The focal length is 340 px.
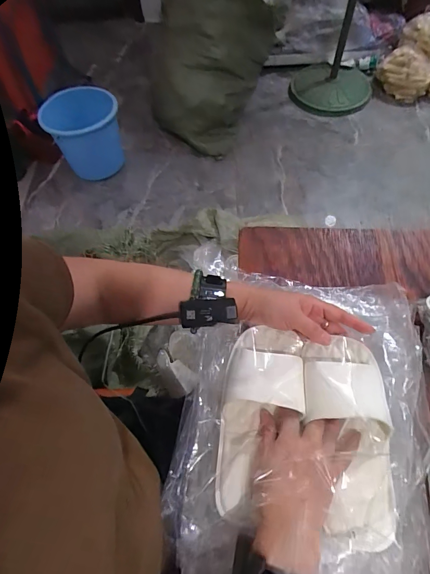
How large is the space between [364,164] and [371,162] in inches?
1.17

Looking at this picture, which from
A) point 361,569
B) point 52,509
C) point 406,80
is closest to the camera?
point 52,509

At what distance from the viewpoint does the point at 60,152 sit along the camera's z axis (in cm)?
154.2

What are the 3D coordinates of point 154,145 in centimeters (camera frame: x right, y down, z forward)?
(-29.4, -69.1, 166.2)

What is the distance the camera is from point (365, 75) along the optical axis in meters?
1.761

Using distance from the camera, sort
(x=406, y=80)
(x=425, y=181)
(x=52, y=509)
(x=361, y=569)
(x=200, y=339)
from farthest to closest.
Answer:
(x=406, y=80), (x=425, y=181), (x=200, y=339), (x=361, y=569), (x=52, y=509)

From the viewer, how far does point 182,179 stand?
1.548m

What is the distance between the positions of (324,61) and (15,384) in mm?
2030

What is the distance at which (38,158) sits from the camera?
5.371 ft

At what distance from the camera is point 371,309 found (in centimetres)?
48.1

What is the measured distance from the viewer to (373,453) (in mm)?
386

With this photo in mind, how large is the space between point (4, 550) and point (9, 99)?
194.1cm

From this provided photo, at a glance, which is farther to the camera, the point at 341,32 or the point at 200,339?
the point at 341,32

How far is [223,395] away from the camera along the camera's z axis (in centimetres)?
41.4

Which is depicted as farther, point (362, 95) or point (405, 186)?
point (362, 95)

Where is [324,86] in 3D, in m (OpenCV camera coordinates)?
(0.525, -0.963, 1.636)

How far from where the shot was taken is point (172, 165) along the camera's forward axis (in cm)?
159.7

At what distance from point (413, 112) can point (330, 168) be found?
60.3 cm

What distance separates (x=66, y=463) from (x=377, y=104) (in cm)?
202.0

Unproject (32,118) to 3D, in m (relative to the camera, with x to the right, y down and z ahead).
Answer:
(-0.854, -0.788, 1.591)

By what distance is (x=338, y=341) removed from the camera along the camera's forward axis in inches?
17.94

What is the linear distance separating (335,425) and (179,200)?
3.966ft

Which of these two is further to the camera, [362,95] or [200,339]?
[362,95]
